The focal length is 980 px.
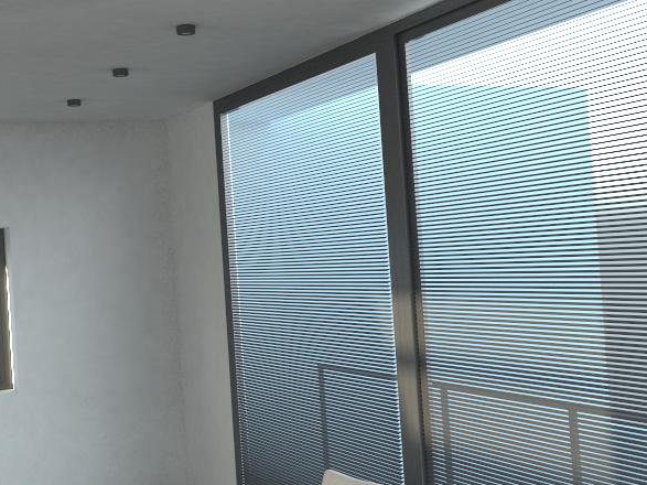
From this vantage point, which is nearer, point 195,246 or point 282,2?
point 282,2

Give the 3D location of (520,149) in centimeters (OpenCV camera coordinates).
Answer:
(73, -35, 371)

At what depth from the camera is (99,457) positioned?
21.7ft

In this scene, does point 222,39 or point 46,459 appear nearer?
point 222,39

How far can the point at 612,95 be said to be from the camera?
3268mm

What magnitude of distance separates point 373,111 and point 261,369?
6.17 feet

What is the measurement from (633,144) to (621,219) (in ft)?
0.80

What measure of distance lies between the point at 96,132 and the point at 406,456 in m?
3.42

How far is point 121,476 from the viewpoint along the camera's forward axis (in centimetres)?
667

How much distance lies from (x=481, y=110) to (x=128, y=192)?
353cm

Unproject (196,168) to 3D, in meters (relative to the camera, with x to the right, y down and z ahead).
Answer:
(-0.84, -0.49, 6.43)

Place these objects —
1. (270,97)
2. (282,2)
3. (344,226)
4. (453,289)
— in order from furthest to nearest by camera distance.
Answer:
(270,97), (344,226), (453,289), (282,2)

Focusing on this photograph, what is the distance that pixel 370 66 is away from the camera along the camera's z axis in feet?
14.9

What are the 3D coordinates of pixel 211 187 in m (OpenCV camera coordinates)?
(-0.72, -0.35, 6.23)

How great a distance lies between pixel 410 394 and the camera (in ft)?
14.4

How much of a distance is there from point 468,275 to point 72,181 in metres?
3.49

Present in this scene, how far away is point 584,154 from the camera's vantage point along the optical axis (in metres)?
3.43

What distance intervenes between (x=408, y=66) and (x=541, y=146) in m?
0.91

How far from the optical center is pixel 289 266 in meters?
5.37

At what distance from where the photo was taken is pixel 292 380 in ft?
17.6

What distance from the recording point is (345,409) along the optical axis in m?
4.87

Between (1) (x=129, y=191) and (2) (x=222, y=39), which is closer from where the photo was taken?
(2) (x=222, y=39)

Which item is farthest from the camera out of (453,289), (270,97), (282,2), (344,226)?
(270,97)
